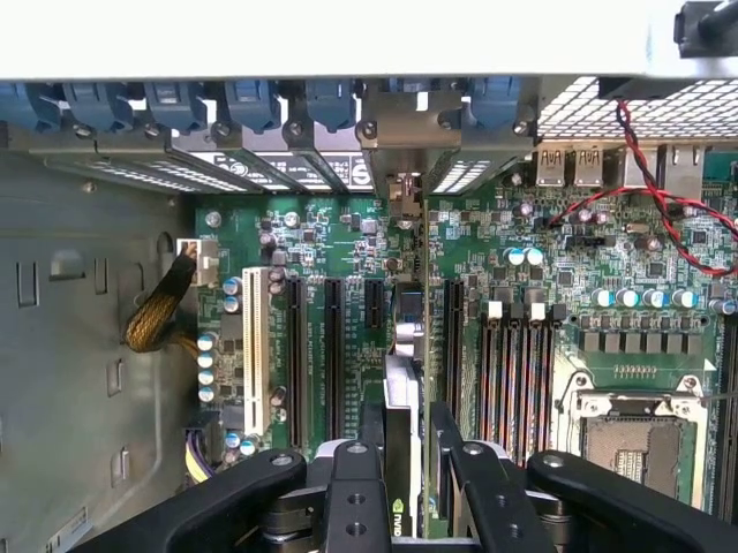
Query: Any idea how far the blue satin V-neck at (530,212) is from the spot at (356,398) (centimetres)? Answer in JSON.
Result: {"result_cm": null}
Query: What distance separates the CPU socket at (629,442) from the camera (centimetres)? Answer in JSON.
Result: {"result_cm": 23.4}
